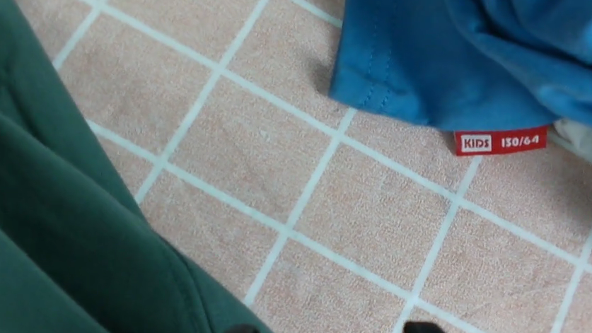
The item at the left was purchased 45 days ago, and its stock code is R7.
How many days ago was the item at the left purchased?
The item at the left was purchased 45 days ago.
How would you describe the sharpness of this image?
The image is somewhat soft, with little fine detail in the fabric.
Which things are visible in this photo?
The photo shows dark green fabric, blue fabric and a small red label on a pinkish surface with pale grid lines.
How far back is the red size label @ x=501, y=142 relative to the bright blue garment @ x=520, y=22, as seen by the camera in metres? Answer in a sentence.
That's about 0.051m.
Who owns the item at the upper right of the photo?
The photo cannot show its owner.
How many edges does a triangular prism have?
Nine edges.
